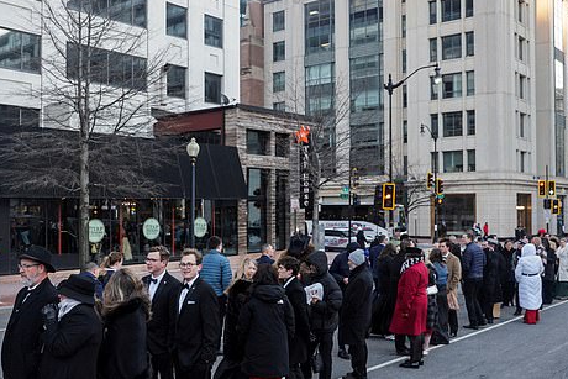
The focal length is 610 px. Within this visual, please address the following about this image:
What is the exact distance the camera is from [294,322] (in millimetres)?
6899

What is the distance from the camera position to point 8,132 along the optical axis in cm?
2187

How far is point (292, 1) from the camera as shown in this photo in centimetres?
7142

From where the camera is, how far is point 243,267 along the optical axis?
811 centimetres

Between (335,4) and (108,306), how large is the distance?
221 feet

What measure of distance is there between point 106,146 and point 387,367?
551 inches

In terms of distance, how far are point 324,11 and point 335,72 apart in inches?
291

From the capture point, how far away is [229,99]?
35.2 metres

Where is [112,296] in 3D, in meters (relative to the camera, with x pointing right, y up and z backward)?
(-1.37, -0.86, -4.85)

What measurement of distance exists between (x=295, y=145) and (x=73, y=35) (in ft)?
47.4

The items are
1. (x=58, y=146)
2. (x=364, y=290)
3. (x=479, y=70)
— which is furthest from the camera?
(x=479, y=70)

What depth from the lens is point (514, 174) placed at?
187 feet

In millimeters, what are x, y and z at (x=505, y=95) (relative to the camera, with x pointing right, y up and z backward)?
(20215, 8545, -57100)

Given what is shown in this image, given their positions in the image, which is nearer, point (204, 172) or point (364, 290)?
point (364, 290)

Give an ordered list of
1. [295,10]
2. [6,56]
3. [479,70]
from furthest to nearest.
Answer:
[295,10], [479,70], [6,56]

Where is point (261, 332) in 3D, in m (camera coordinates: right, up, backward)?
(-0.24, -1.51, -6.43)

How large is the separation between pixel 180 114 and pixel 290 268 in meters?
25.4

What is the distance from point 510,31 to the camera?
57590mm

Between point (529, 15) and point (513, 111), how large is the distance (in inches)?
440

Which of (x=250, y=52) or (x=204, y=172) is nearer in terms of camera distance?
(x=204, y=172)

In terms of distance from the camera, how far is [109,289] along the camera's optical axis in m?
4.90

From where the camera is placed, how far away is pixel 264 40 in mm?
73889
